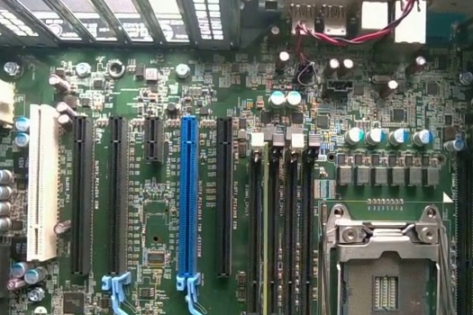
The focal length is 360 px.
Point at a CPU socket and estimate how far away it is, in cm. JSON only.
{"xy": [387, 284], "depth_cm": 21.1}
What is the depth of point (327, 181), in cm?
21.3
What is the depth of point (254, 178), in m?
0.210
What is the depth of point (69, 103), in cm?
20.8
